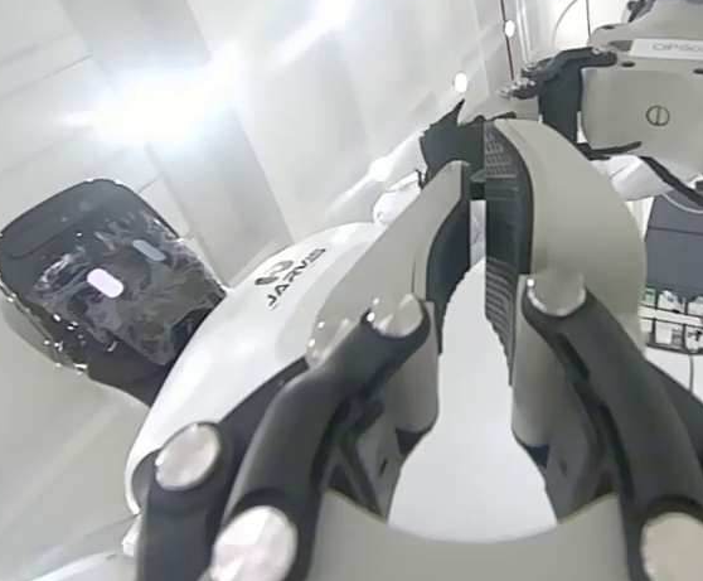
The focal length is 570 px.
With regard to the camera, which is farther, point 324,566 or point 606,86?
point 606,86

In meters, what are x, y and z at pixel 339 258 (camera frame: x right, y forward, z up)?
(-0.006, 0.509, 0.032)

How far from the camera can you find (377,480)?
90mm

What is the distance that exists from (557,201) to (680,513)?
50mm

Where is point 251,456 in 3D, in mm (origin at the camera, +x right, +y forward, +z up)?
(-11, 78, -19)

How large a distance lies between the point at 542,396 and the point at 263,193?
5.31m

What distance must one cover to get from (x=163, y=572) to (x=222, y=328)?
43.7 centimetres

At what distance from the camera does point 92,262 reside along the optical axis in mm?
654

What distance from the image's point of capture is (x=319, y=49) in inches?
199.35

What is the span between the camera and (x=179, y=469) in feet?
0.27

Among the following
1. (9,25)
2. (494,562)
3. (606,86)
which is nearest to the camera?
(494,562)

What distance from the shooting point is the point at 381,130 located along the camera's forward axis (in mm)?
5811

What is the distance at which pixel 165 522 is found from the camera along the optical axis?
78 millimetres

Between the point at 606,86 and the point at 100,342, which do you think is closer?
the point at 606,86

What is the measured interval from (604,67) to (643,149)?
0.03 metres

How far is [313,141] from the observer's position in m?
5.31

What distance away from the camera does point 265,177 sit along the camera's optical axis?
5.11m

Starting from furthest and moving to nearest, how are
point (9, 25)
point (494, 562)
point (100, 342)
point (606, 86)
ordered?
point (9, 25) → point (100, 342) → point (606, 86) → point (494, 562)

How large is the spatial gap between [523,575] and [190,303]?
2.015 ft

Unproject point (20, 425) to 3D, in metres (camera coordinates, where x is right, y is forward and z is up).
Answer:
(-2.024, 4.465, -0.753)

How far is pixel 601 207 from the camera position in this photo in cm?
9.1

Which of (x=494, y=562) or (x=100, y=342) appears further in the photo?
(x=100, y=342)
